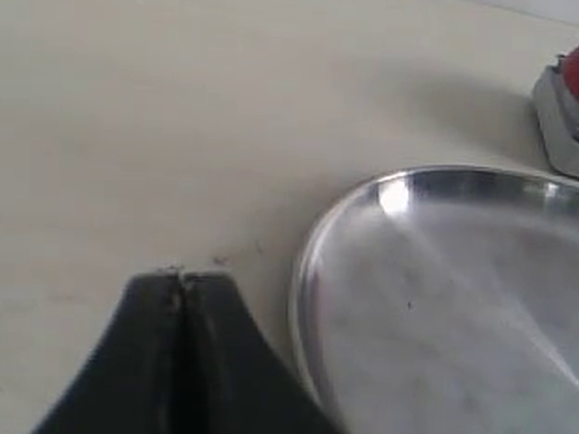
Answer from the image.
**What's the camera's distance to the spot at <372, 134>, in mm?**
514mm

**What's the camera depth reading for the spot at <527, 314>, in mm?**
433mm

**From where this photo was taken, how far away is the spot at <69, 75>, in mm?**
479mm

